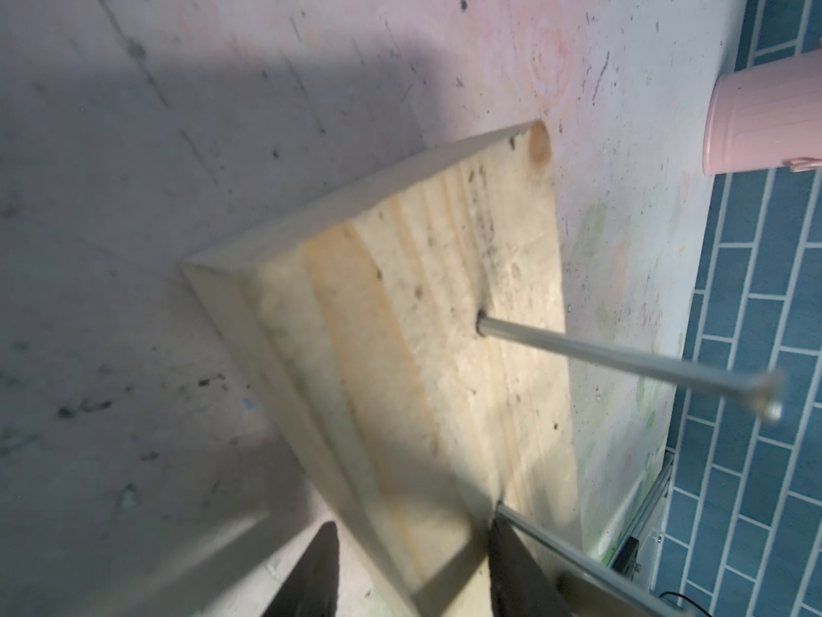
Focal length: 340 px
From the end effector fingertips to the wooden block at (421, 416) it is 4.2 cm.
